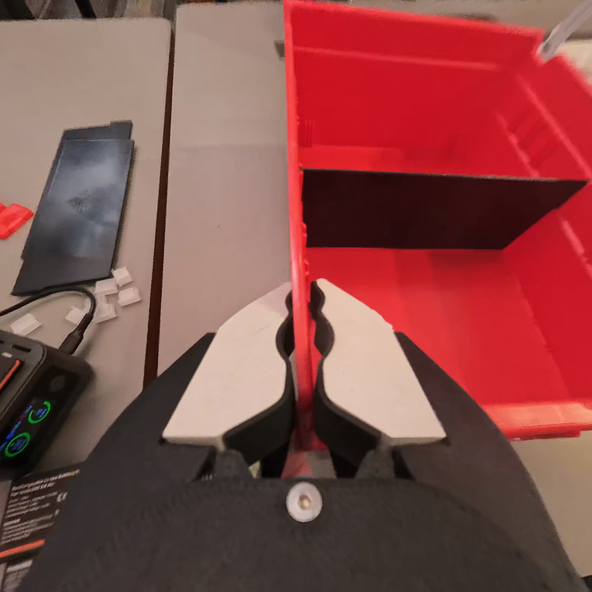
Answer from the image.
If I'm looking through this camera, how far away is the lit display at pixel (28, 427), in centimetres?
Around 16.8 cm.

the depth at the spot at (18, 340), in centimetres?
Around 17.1 cm.

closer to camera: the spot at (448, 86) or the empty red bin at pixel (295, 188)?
The empty red bin at pixel (295, 188).

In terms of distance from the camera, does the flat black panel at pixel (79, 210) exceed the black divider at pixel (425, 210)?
Yes.

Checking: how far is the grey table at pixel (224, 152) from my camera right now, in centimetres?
Around 31.3 cm.

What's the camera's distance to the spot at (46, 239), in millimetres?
Around 263 mm.

